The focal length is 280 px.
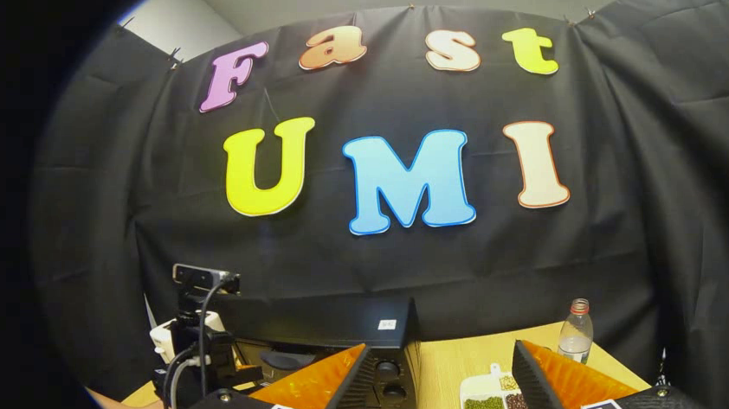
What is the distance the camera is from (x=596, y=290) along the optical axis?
547mm

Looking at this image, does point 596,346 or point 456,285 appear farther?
point 456,285

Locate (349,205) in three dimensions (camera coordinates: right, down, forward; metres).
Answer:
(-0.040, 0.002, 0.734)

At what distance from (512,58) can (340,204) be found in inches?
29.99

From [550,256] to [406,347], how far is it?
503 mm

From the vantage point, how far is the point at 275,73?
840 mm

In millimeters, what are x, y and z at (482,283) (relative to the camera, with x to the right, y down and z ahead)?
(296, 229, 635)

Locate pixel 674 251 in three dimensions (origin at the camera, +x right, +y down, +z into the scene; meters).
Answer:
(0.818, 0.118, 0.382)

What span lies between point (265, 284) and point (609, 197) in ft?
3.465

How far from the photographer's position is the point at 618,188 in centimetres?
56.4

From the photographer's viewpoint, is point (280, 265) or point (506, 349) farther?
point (280, 265)

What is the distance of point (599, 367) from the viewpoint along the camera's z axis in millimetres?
304

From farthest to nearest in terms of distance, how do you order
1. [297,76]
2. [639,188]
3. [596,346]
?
1. [297,76]
2. [639,188]
3. [596,346]

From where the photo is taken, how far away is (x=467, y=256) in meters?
0.654

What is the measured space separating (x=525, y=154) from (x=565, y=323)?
1.712 feet

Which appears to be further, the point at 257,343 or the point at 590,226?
the point at 590,226

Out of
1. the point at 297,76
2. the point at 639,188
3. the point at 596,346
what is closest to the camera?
the point at 596,346

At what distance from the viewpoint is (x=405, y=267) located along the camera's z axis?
0.685 metres

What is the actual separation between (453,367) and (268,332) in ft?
1.288

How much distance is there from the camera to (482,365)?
1.509ft

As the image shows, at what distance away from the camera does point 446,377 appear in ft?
1.470

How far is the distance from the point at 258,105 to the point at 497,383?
41.92 inches

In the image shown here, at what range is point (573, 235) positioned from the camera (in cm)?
59.0
